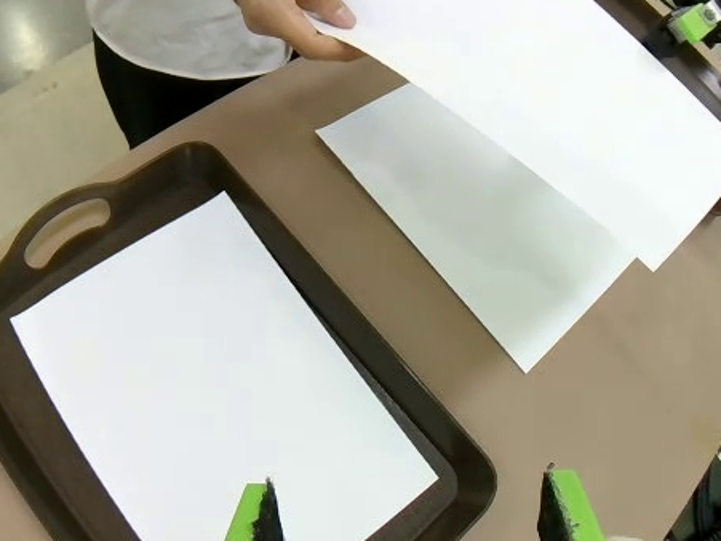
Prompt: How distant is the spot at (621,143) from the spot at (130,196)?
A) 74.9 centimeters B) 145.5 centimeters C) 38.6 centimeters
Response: C

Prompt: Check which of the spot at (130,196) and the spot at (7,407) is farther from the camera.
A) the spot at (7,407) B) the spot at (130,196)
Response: B

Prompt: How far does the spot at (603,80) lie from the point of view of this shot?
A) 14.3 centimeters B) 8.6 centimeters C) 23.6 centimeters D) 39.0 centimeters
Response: D

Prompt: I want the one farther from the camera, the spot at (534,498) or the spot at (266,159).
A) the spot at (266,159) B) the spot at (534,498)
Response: A

